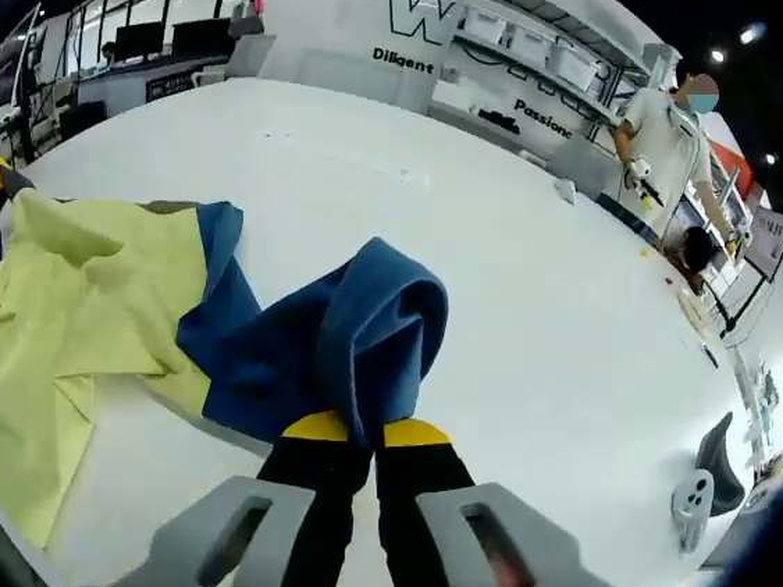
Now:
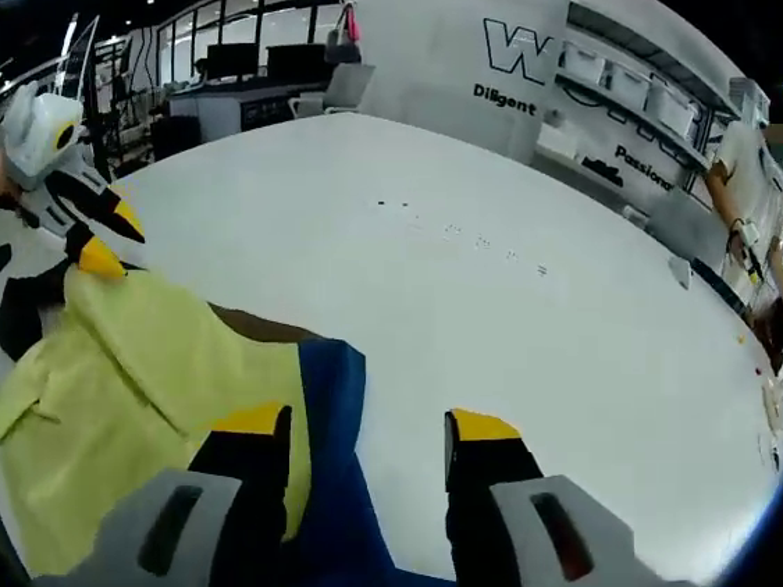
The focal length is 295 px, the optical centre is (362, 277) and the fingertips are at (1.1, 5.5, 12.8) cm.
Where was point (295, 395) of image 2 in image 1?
[196, 246]
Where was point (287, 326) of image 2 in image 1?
[186, 202]
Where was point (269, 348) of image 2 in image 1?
[175, 215]
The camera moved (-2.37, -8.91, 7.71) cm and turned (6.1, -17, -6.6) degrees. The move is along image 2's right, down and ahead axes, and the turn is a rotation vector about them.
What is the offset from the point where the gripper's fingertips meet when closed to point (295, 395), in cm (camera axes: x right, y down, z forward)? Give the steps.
In image 1: (196, 246)
Lens distortion: too large to triangulate
Depth ≈ 16.5 cm
Right of the camera ≈ -4.0 cm
Down from the camera ≈ 7.2 cm
Offset = (right, down, depth) - fingertips = (-4.0, 7.2, 16.5) - (1.1, 5.5, 12.8) = (-5.1, 1.7, 3.7) cm
If I closed now, would that point be between the fingertips? no
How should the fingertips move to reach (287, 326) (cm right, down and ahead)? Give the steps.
In image 1: (186, 202)
Lens distortion: too large to triangulate
Depth ≈ 20.8 cm
Right of the camera ≈ -5.5 cm
Down from the camera ≈ 3.6 cm
Offset = (right, down, depth) - fingertips = (-5.5, 3.6, 20.8) - (1.1, 5.5, 12.8) = (-6.6, -1.9, 8.0) cm
If I closed now, would that point be between the fingertips? no
